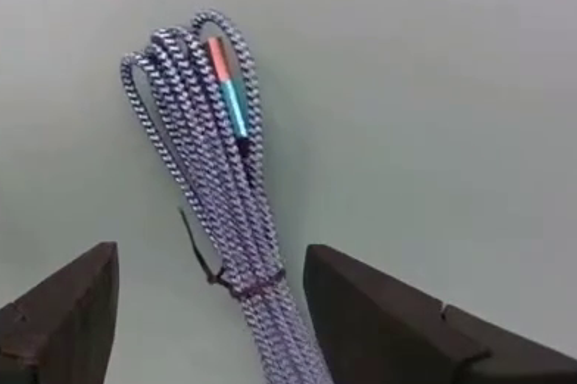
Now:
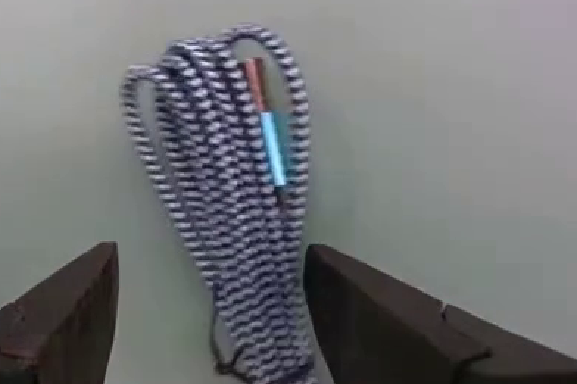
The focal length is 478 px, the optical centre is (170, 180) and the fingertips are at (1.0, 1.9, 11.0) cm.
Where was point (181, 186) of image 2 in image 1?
[173, 147]
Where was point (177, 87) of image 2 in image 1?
[156, 70]
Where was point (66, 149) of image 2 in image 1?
[82, 128]
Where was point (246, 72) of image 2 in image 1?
[210, 49]
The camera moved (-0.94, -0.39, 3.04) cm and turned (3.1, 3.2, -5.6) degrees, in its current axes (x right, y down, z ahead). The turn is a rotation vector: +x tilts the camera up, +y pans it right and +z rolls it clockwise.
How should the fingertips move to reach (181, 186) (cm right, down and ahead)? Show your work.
In image 1: (173, 147)
Lens distortion: small
With the camera's turn undone = (173, 147) rotated by (-3.1, -3.2, 5.6) degrees = (148, 172)
Shift in x = 148 - 181 = -33 px
Pixels from centre = 148 - 170 = -22 px
Depth = (focal length * move right - pixels from centre * move ahead) / shift = (478 * (-0.94) - (-22) * 3.04) / (-33) = (-449.32 - (-66.88)) / (-33) = -382.44 / (-33) = 11.6 cm
Right of the camera = (x - centre x) * depth / focal length = (181 - 170) * 11.6 / 478 = 0.3 cm
Down from the camera = (y - centre y) * depth / focal length = (186 - 180) * 11.6 / 478 = 0.1 cm
Offset = (right, down, depth) - fingertips = (0.3, 0.1, 11.6) - (1.0, 1.9, 11.0) = (-0.7, -1.8, 0.6) cm
Between the fingers? maybe
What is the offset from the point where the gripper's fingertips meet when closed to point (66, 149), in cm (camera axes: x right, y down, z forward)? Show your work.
In image 1: (82, 128)
Lens distortion: small
With the camera's turn undone = (82, 128) rotated by (-3.1, -3.2, 5.6) degrees = (59, 144)
Shift in x = 59 - 66 = -7 px, too small to triangulate
Depth by eye: about 13.5 cm
Right of the camera = (x - centre x) * depth / focal length = (66 - 170) * 13.5 / 478 = -2.9 cm
Down from the camera = (y - centre y) * depth / focal length = (149 - 180) * 13.5 / 478 = -0.9 cm
Offset = (right, down, depth) - fingertips = (-2.9, -0.9, 13.5) - (1.0, 1.9, 11.0) = (-3.9, -2.8, 2.5) cm
Between the fingers? no
